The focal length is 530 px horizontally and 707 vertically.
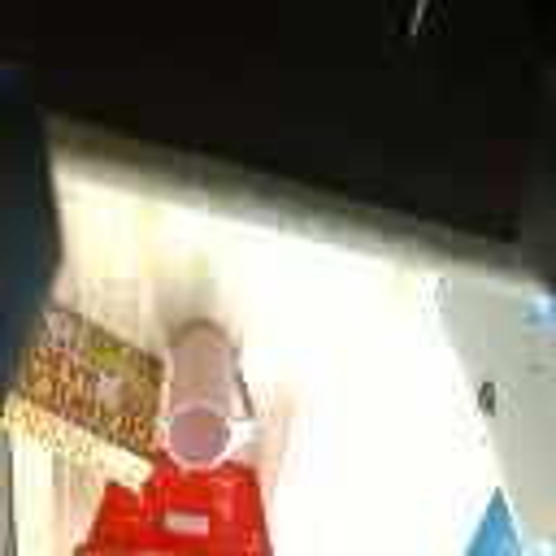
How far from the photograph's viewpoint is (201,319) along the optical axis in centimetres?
65.8

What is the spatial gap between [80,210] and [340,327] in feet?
1.068

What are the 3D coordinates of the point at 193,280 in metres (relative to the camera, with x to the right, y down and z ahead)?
(-0.103, 0.003, 0.645)

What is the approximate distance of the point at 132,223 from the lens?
2.008ft

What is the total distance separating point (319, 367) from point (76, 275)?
1.020 feet

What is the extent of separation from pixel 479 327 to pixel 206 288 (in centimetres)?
31.2

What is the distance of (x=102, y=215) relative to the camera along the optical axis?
60.8cm

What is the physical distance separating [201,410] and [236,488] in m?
0.111

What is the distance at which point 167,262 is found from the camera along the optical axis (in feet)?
2.083

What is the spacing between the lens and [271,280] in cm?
64.6

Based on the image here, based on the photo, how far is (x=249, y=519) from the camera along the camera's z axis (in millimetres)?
674

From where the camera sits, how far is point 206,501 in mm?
661

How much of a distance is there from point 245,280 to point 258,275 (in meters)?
0.016

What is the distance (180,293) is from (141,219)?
8.4cm

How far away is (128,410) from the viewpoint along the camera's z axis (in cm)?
58.4

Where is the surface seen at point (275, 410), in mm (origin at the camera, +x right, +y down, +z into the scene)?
(-4, 136, 728)

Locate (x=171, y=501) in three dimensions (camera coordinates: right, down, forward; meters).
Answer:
(-0.127, 0.200, 0.640)

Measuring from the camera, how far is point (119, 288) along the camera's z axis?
0.646 m
